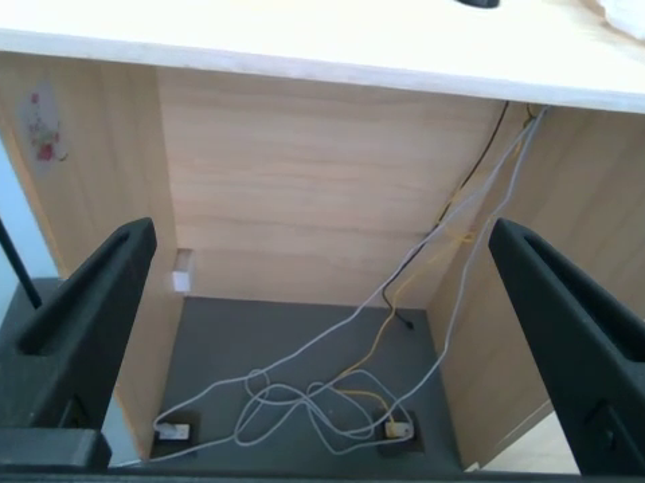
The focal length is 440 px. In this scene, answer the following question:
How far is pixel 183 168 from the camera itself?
97.4 cm

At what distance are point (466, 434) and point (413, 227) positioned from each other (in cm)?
50.3

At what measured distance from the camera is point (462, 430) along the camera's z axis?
111.1 centimetres

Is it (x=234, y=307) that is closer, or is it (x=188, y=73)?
(x=188, y=73)

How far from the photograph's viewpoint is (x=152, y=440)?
3.278ft

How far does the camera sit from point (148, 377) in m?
0.94

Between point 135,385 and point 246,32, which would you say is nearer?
point 246,32

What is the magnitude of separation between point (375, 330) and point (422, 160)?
524 millimetres

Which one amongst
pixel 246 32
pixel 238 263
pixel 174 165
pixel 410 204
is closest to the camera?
pixel 246 32

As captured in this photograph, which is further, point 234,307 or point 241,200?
point 234,307

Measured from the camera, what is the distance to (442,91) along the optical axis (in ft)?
1.19

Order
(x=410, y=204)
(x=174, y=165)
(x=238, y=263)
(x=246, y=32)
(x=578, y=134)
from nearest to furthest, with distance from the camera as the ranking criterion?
(x=246, y=32)
(x=578, y=134)
(x=174, y=165)
(x=410, y=204)
(x=238, y=263)

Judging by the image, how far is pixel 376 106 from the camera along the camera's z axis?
900 mm

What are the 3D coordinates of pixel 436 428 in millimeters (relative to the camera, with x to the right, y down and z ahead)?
(280, 467, 1144)

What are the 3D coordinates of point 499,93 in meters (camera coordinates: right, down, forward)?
(0.137, -0.115, 0.367)

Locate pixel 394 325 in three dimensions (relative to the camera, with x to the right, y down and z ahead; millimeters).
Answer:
(202, 242, 1311)

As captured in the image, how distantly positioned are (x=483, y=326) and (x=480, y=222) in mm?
242

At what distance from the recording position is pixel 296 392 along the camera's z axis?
114.2 cm

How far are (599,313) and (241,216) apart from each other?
101.4 centimetres

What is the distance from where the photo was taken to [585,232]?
2.518ft

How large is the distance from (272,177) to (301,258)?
10.59 inches

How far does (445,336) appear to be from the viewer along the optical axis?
122.5 cm

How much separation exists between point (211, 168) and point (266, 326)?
488mm
